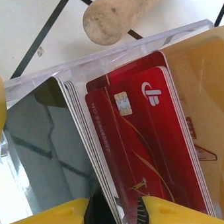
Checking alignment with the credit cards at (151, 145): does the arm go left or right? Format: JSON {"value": "right"}
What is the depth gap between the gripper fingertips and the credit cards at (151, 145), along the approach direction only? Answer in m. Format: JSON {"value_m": 0.03}
